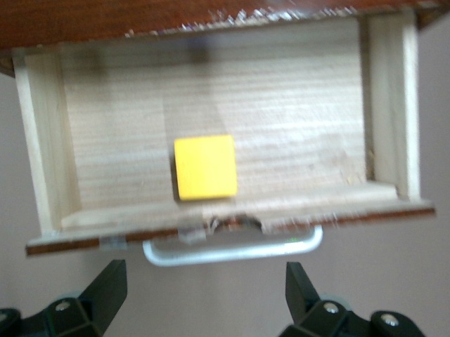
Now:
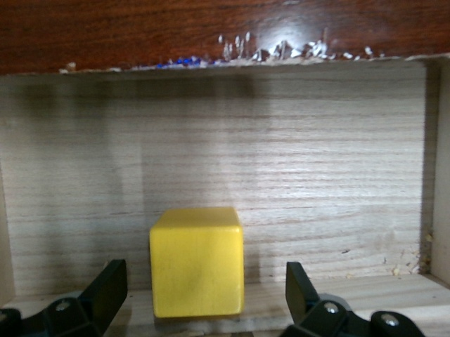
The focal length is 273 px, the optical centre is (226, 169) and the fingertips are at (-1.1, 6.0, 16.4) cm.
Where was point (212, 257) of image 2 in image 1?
[215, 157]
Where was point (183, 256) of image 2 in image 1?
[197, 155]
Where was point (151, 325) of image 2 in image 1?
[177, 211]
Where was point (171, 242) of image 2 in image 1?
[187, 148]
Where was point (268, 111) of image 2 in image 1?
[249, 69]
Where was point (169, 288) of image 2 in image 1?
[188, 177]
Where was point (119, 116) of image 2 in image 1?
[146, 78]
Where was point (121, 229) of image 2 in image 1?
[151, 158]
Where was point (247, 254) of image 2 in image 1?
[240, 170]
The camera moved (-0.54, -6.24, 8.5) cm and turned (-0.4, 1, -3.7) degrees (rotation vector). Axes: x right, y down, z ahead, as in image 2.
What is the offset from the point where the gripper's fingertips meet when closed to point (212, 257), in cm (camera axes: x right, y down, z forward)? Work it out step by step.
Match in image 1: (215, 157)
Lens distortion: small
Without the rotation = (215, 157) rotated by (0.4, -1, 3.7) degrees = (211, 154)
Parallax in y = 154 - 257 = -103 px
Pixels from centre = 154 - 169 = -15 px
Depth = (focal length * move down - pixels from centre * move ahead) / parallax = (273 * (-6.24) - (-15) * 8.5) / (-103) = (-1703.52 - (-127.5)) / (-103) = -1576.02 / (-103) = 15.3 cm
Right of the camera = (x - centre x) * depth / focal length = (212 - 226) * 15.3 / 273 = -0.8 cm
Down from the camera = (y - centre y) * depth / focal length = (257 - 169) * 15.3 / 273 = 4.9 cm
From the fingertips = (right, down, depth) - fingertips = (-0.8, 4.9, 15.3) - (-1.1, 6.0, 16.4) = (0.3, -1.1, -1.1) cm
Would the fingertips close on that exact spot? maybe
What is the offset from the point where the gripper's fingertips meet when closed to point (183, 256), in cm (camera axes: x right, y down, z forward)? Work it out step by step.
Match in image 1: (197, 155)
Lens distortion: small
Without the rotation = (197, 155) rotated by (0.4, -1, 3.7) degrees = (193, 151)
Parallax in y = 151 - 256 = -105 px
Pixels from centre = 151 - 169 = -18 px
Depth = (focal length * move down - pixels from centre * move ahead) / parallax = (273 * (-6.24) - (-18) * 8.5) / (-105) = (-1703.52 - (-153)) / (-105) = -1550.52 / (-105) = 14.8 cm
Right of the camera = (x - centre x) * depth / focal length = (183 - 226) * 14.8 / 273 = -2.3 cm
Down from the camera = (y - centre y) * depth / focal length = (256 - 169) * 14.8 / 273 = 4.7 cm
From the fingertips = (right, down, depth) - fingertips = (-2.3, 4.7, 14.8) - (-1.1, 6.0, 16.4) = (-1.2, -1.3, -1.6) cm
Would the fingertips close on that exact spot? maybe
